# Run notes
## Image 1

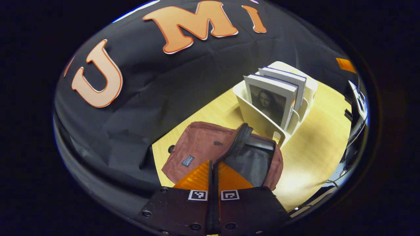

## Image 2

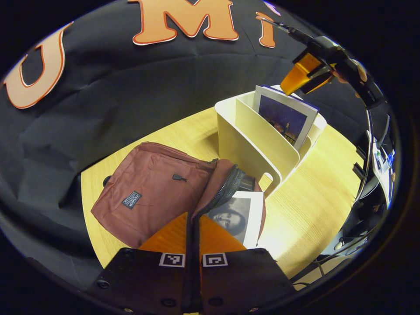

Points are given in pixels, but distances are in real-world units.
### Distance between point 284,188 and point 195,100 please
501 mm.

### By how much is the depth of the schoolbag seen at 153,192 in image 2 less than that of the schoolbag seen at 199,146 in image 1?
77 mm.

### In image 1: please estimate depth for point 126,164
403 mm.

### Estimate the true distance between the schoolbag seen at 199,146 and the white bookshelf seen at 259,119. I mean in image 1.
239 mm.

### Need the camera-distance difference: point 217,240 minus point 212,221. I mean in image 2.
-33 mm.

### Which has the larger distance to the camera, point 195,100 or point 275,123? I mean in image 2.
Point 195,100.

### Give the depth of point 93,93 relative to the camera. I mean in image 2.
258 mm.

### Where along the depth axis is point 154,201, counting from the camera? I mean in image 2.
296 mm.

